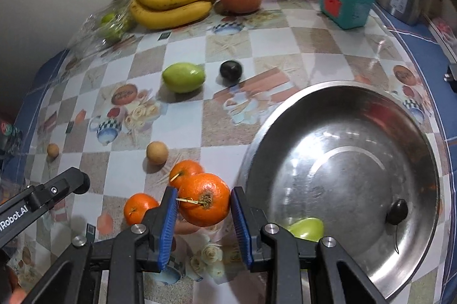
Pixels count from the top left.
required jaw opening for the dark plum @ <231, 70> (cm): 2.7
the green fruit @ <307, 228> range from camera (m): 0.132
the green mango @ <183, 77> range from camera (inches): 8.8
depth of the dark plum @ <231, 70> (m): 0.221
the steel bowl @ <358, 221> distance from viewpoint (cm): 13.7
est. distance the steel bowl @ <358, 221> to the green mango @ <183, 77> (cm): 25.3
